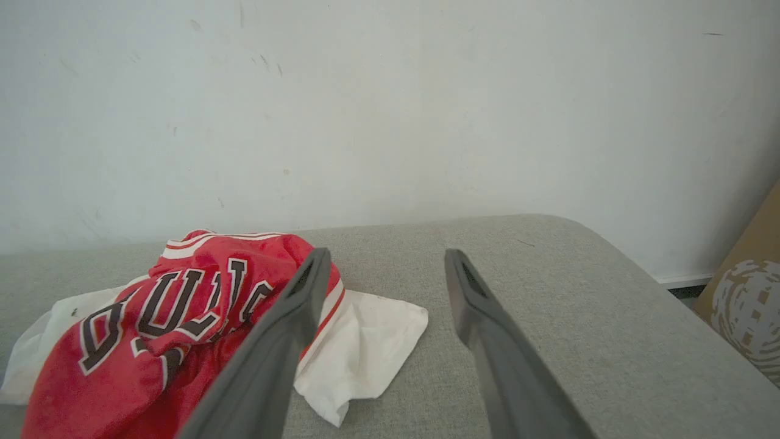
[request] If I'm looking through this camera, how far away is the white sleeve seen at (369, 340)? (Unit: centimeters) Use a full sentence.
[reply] Relative to the camera, the white sleeve seen at (369, 340) sits at a depth of 23.8 cm.
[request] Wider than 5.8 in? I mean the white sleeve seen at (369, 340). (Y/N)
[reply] N
